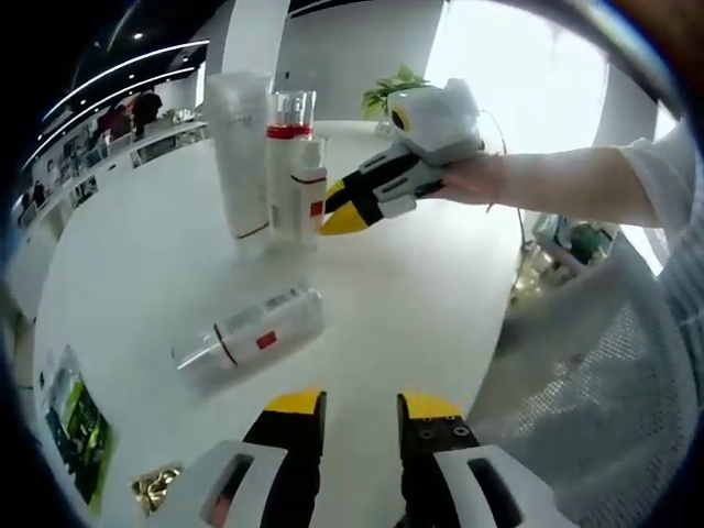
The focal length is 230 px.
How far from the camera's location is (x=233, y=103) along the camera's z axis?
0.115 metres

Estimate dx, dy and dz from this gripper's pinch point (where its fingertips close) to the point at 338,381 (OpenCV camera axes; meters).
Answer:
(-0.015, 0.018, 0.032)

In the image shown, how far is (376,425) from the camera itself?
137 millimetres

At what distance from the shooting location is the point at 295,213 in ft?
0.699

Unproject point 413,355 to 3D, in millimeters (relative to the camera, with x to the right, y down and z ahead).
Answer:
(40, 57, 178)

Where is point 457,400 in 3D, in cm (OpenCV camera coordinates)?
(7.3, 9.0, 15.4)

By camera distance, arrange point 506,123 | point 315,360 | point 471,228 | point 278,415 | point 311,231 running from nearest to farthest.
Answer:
1. point 278,415
2. point 315,360
3. point 311,231
4. point 471,228
5. point 506,123

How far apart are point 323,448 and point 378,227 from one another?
0.853ft

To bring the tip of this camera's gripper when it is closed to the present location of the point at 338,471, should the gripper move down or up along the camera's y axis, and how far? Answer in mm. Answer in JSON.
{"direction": "down", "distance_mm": 66}

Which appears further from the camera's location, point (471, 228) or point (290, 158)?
point (471, 228)

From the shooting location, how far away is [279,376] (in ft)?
0.493

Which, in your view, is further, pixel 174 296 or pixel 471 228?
pixel 471 228

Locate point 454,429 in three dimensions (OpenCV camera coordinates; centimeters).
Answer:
(3.6, 5.6, 7.2)

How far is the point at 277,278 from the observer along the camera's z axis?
0.214 meters

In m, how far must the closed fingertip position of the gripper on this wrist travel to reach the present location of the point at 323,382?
0.043

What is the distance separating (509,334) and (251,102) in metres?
0.315

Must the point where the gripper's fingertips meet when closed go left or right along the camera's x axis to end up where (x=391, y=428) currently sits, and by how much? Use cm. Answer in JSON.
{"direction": "right", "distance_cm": 2.2}

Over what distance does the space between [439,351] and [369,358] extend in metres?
0.061

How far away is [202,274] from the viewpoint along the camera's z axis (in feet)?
0.659

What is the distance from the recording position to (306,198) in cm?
20.0

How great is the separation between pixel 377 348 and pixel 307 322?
59 millimetres

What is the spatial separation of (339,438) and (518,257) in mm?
364

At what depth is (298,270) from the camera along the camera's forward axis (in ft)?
0.741

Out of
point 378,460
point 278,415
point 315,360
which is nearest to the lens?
point 278,415

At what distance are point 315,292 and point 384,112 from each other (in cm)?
103.2

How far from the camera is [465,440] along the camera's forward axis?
6.5cm

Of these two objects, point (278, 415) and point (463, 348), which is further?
point (463, 348)
